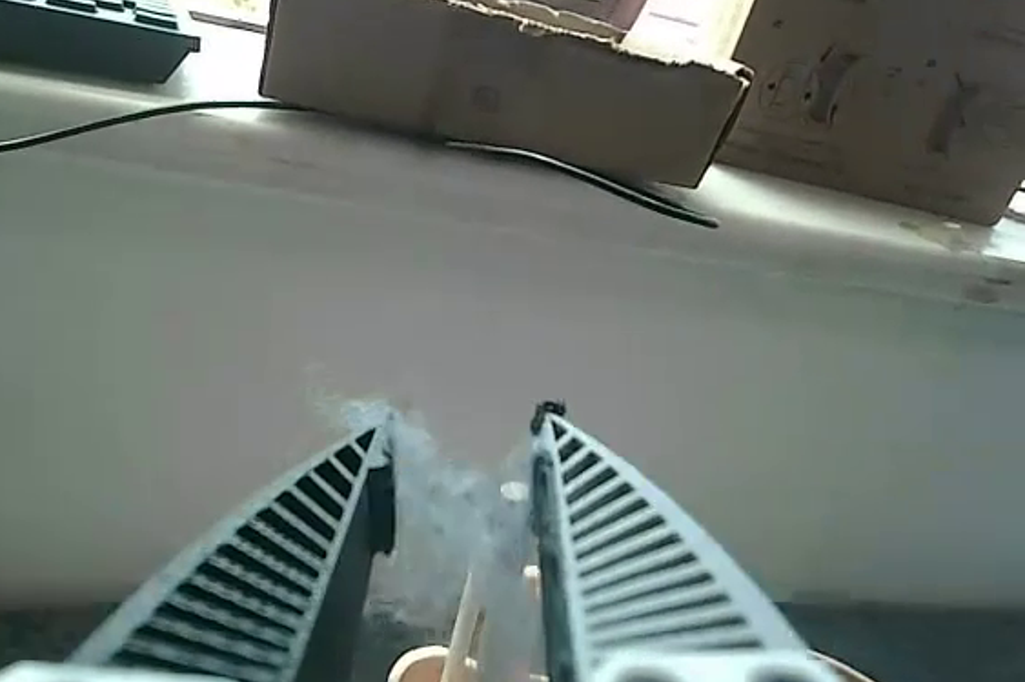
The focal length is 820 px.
[INFO] required jaw opening for the brown cardboard box (cm): 5
[INFO] the brown cardboard box maximum length (cm): 18
[INFO] line length the dark keyboard at [6, 11] to the brown cardboard box at [499, 75] (cm): 17
